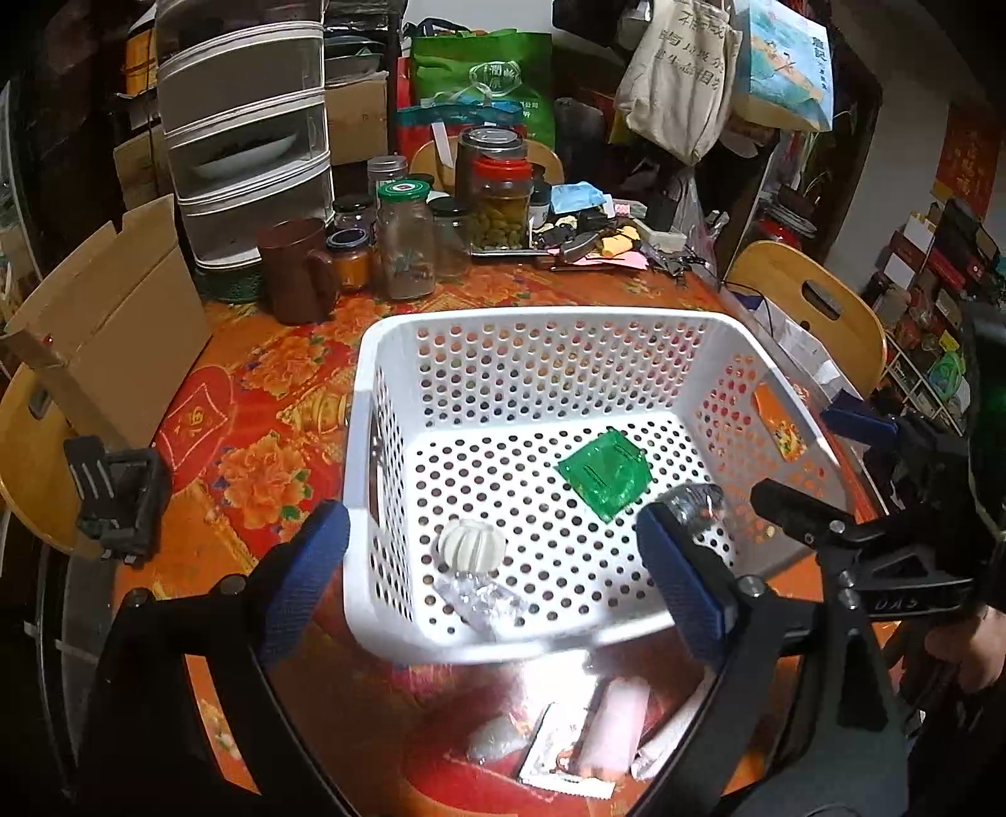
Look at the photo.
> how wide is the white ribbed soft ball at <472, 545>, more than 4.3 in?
no
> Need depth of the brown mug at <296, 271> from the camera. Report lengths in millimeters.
384 mm
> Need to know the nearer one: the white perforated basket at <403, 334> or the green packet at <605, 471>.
the white perforated basket
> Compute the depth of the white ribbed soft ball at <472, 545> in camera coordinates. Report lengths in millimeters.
237 mm
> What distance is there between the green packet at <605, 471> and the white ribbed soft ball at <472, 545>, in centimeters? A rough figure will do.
13 cm
